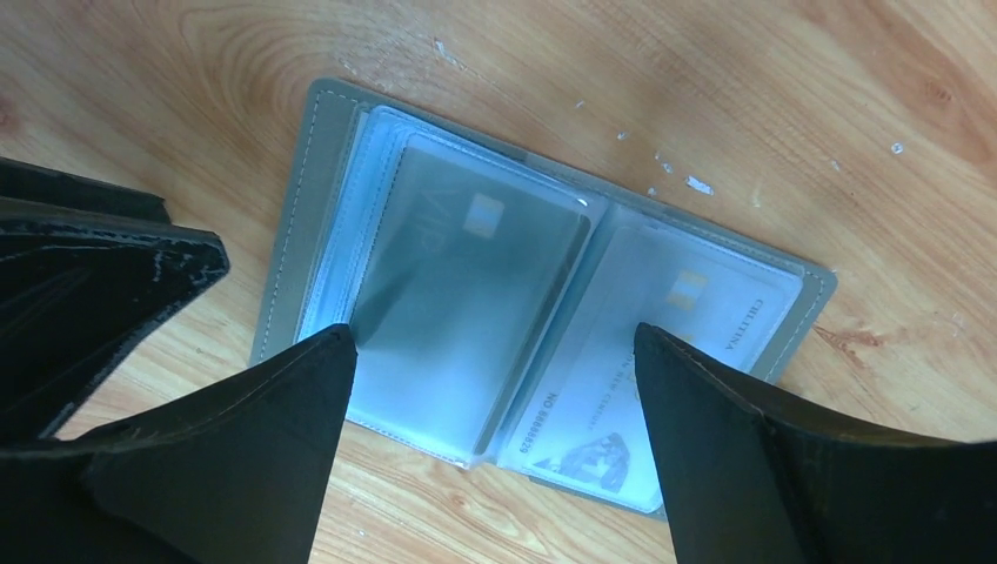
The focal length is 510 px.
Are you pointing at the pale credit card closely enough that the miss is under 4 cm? No
